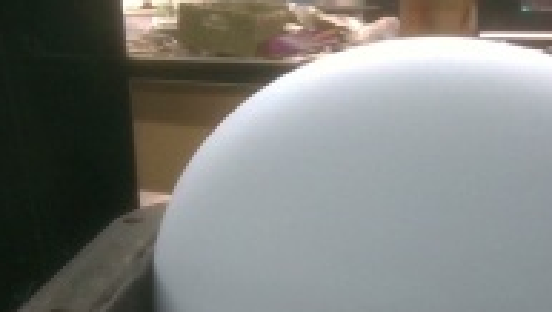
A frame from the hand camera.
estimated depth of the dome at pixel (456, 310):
0.06 metres
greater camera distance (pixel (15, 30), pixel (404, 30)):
pixel (404, 30)
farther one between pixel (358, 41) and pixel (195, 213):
pixel (358, 41)
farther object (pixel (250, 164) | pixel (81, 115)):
pixel (81, 115)
